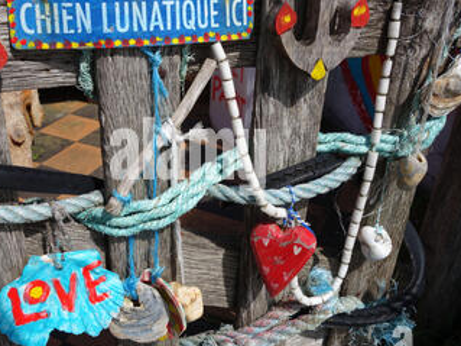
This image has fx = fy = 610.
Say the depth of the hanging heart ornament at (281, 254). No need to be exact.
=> 70 cm.
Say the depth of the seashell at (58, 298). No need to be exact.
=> 63 cm.
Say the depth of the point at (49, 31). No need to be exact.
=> 55 cm.
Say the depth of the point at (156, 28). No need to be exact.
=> 57 cm.
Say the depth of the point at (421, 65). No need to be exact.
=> 70 cm.
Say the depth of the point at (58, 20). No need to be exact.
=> 55 cm.
